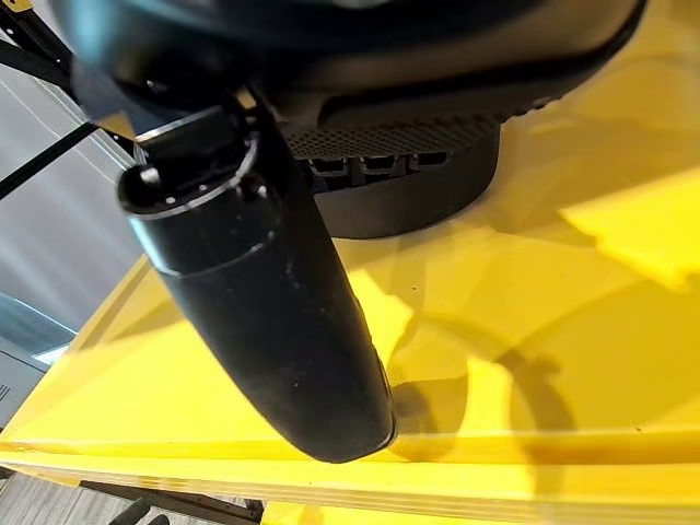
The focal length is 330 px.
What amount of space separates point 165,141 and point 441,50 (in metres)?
0.04

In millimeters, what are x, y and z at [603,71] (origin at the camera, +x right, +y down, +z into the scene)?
(145, -112, 189)

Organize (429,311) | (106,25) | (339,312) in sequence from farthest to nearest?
(429,311) > (339,312) > (106,25)

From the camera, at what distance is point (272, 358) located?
0.198ft

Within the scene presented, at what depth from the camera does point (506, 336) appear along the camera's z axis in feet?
0.37

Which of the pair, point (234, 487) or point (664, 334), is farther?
point (234, 487)

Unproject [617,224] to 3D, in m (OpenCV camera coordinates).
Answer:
(0.098, -0.016, 0.121)

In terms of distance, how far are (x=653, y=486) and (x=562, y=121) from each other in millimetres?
168

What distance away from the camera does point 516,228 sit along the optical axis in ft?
0.47

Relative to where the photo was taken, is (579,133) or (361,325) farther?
(579,133)

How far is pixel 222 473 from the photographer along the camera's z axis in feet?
0.46

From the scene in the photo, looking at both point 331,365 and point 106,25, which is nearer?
point 106,25

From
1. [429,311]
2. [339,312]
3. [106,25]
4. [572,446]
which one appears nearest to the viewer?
[106,25]

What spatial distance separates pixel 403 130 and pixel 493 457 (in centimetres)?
9.3

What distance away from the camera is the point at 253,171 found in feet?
0.16

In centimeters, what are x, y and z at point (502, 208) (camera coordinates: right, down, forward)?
(7.2, -2.9, 15.6)

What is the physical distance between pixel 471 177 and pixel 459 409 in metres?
0.11

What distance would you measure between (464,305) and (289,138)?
0.10m

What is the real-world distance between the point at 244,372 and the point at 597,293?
0.11 metres

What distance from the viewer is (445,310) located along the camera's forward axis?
5.26 inches

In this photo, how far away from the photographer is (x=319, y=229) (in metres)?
0.06

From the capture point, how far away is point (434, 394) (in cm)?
11.2

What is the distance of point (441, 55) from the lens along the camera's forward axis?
4.7 centimetres
